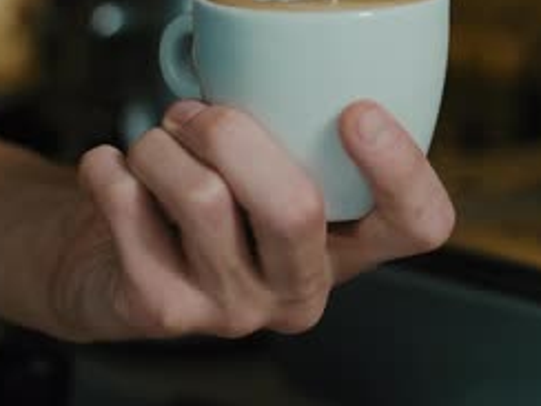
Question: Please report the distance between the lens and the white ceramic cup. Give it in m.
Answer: Roughly 0.927 metres.

